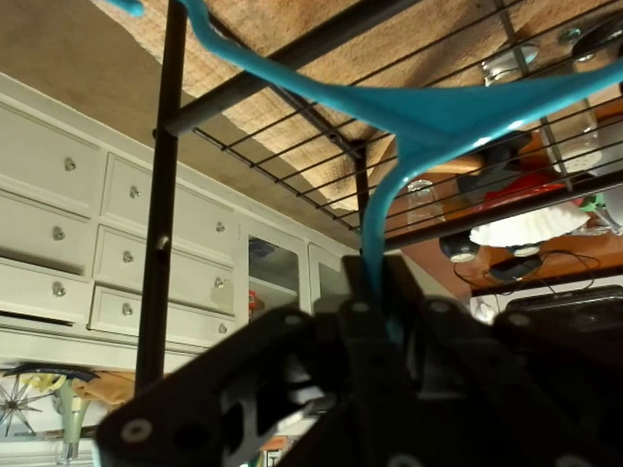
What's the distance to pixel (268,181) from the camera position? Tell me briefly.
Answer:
About 2.18 m from the camera.
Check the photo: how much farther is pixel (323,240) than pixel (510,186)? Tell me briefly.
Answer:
Roughly 2.20 m farther from the camera.
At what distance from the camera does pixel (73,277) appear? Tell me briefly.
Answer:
Somewhere near 1.42 m.
